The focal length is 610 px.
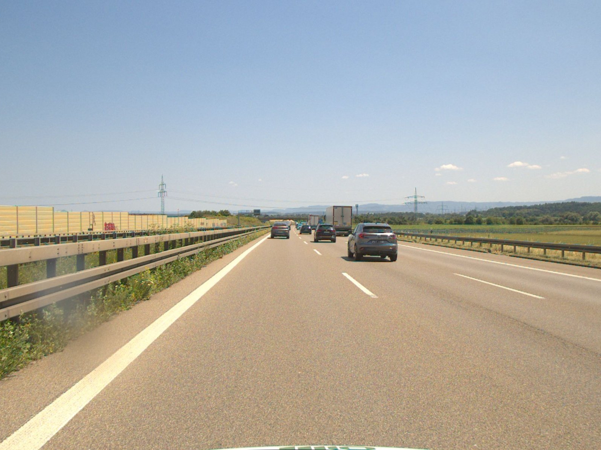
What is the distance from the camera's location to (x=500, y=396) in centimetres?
543

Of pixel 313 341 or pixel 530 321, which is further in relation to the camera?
pixel 530 321

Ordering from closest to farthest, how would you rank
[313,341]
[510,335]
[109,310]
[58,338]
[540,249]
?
[58,338]
[313,341]
[510,335]
[109,310]
[540,249]

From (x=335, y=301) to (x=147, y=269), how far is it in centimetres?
410

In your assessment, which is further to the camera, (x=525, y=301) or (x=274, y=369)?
(x=525, y=301)

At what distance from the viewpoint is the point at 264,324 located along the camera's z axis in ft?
30.1

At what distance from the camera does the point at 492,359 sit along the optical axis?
7131 millimetres

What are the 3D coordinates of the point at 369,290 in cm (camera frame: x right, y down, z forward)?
(159, 146, 1405)

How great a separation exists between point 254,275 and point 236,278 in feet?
3.20

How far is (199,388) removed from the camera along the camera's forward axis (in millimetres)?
5668

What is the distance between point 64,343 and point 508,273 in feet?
52.3

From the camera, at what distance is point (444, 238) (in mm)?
50973

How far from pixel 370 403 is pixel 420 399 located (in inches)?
20.2

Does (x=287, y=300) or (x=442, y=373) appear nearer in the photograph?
(x=442, y=373)

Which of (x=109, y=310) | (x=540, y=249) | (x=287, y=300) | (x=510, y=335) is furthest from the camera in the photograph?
(x=540, y=249)

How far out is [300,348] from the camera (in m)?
7.50

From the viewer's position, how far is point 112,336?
807 cm

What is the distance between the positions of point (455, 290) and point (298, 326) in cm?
650

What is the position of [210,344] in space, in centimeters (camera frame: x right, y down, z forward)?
(-112, 143, 758)

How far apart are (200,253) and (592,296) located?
12.8 meters

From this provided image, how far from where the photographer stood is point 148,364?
21.4 feet

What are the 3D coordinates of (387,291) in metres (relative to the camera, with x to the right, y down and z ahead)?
(2.00, 1.46, 14.05)

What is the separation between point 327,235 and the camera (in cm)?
5153
